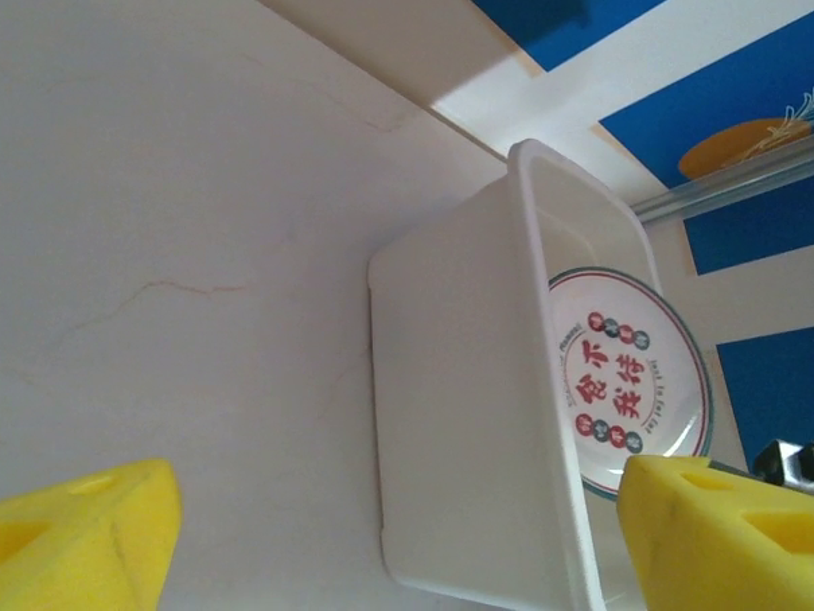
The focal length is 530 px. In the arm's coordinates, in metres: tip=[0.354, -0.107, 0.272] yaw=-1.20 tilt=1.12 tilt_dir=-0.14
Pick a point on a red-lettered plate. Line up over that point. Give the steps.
Red-lettered plate: at (638, 394)
Where the gripper would land: (28, 524)
Error right in the picture ≈ 0.358 m
Error up in the picture ≈ 0.097 m
Picture right, in the arm's axes = (cos(yaw), sin(yaw)) = (cos(-1.20), sin(-1.20)) = (0.362, -0.932)
Picture up, in the arm's axes = (-sin(yaw), cos(yaw)) = (0.932, 0.362)
Move = error right × picture right + error up × picture up = 0.358 × (0.362, -0.932) + 0.097 × (0.932, 0.362) = (0.220, -0.299) m
New position = tip + move = (0.354, -0.107) + (0.220, -0.299) = (0.574, -0.406) m
Length of the move = √(0.220² + (-0.299)²) = 0.371 m
Lined up to begin with (within 0.02 m)? 0.371 ≥ 0.02, so no
